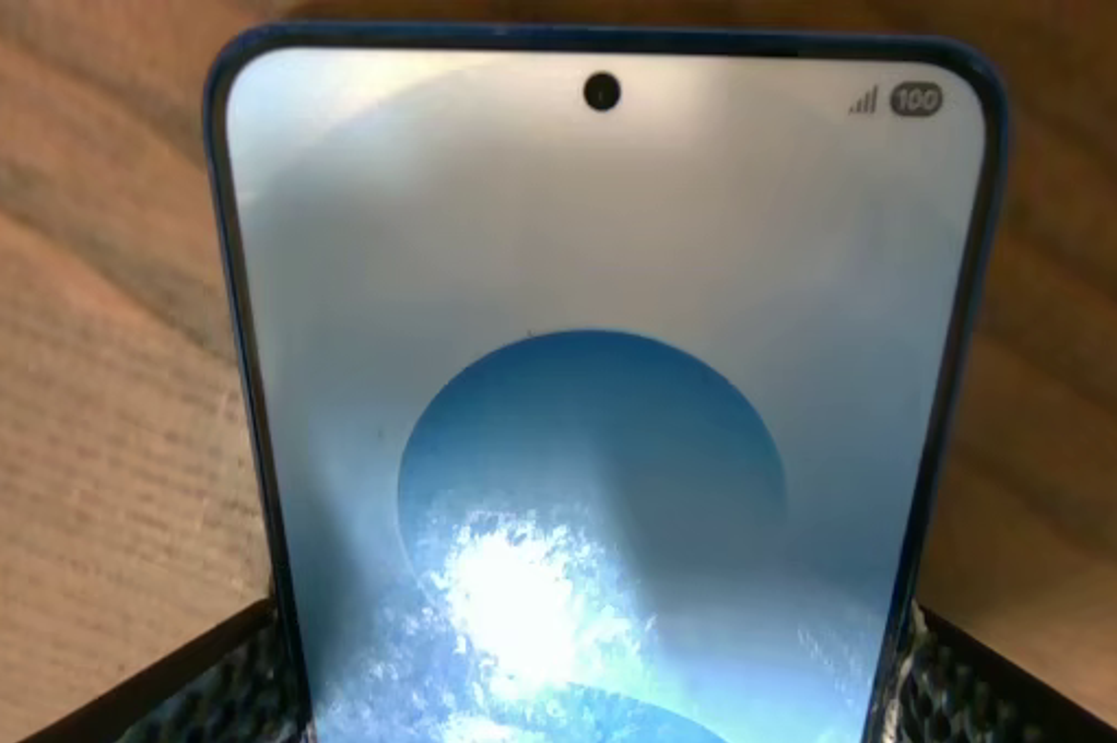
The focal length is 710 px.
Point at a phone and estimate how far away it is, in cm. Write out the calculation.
Location: (604, 243)
Endpoints: (250, 405), (949, 405)
Span in the image = 949 - 250 = 699 px
True span ≈ 7.6 cm
Depth = focal length * true span / span in the image = 710 * 7.6 / 699 = 7.7 cm
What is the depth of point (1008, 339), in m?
0.080
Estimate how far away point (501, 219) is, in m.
0.070
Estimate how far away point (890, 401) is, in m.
0.076
